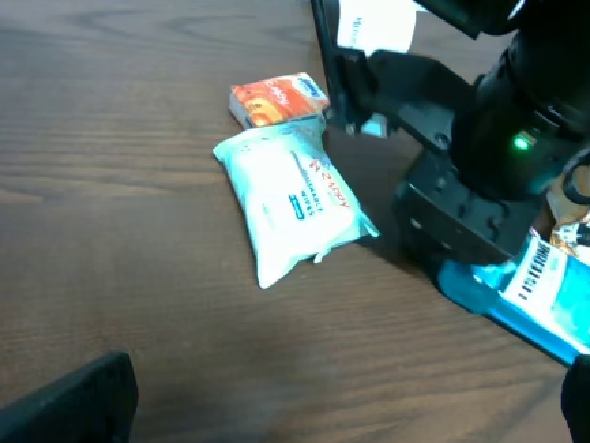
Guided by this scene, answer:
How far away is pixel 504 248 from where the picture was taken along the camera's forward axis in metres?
0.206

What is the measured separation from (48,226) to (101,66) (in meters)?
0.192

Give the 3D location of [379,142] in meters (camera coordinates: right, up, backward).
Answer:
(0.077, 0.071, -0.393)

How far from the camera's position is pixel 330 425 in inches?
8.72

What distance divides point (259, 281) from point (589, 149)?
18.8 centimetres

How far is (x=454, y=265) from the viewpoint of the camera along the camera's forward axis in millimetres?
266

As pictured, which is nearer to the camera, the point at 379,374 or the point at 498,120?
the point at 498,120

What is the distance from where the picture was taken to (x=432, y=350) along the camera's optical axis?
10.09 inches

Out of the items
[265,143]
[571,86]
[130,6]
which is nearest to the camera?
[571,86]

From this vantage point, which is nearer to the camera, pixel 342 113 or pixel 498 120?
pixel 498 120

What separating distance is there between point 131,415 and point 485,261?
0.183 m

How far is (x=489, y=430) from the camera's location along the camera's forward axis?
0.745ft

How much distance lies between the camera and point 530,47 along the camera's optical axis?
0.162 metres

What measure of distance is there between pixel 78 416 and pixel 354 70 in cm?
20.6

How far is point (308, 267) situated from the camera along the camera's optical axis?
0.287 metres

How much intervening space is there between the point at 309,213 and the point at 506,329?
0.147 meters

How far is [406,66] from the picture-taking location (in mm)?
233

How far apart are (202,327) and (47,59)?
300 millimetres

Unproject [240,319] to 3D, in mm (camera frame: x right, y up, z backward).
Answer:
(-30, -56, -256)

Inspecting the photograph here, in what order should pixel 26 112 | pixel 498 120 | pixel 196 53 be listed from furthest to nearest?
pixel 196 53 > pixel 26 112 > pixel 498 120

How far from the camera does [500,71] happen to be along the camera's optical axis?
0.183 meters

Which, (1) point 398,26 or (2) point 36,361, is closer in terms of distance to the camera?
(2) point 36,361

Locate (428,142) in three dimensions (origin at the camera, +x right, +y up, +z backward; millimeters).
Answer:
(67, 39, -214)
